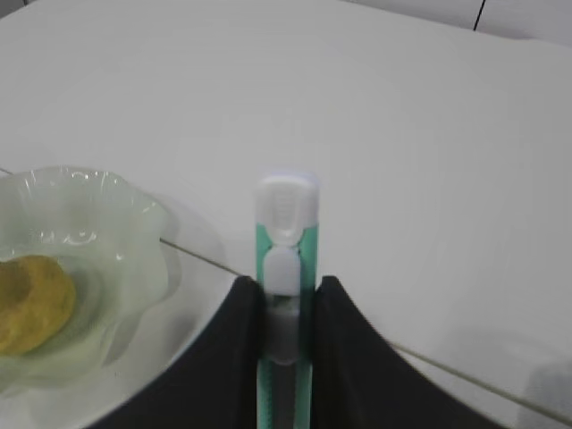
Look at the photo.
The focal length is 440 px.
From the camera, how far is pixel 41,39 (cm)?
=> That's 68.1 cm.
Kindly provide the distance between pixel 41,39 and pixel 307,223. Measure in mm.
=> It comes to 740 mm.
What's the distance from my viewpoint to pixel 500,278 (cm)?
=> Roughly 40.2 cm.
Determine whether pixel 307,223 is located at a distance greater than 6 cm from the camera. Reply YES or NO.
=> YES
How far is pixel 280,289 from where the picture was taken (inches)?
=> 4.1 in from the camera.
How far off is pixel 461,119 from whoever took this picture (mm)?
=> Pixel 461,119 sits about 562 mm away.
